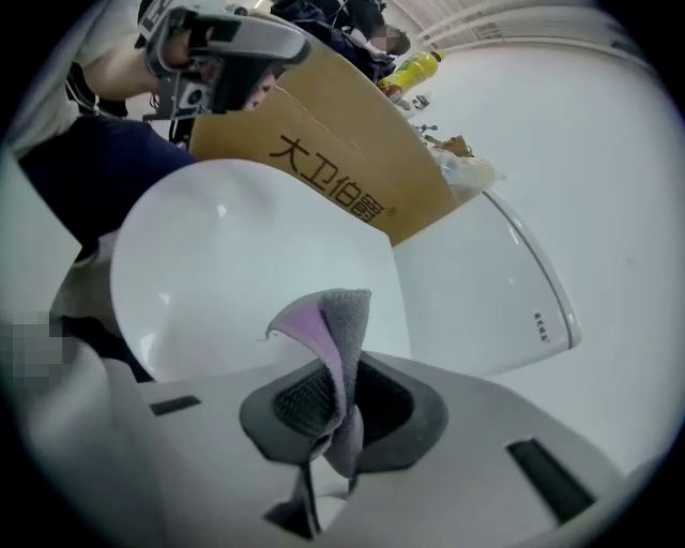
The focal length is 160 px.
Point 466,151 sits 0.394 meters from the camera.
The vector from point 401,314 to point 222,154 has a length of 0.558 meters.
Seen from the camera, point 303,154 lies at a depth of 0.328 meters.
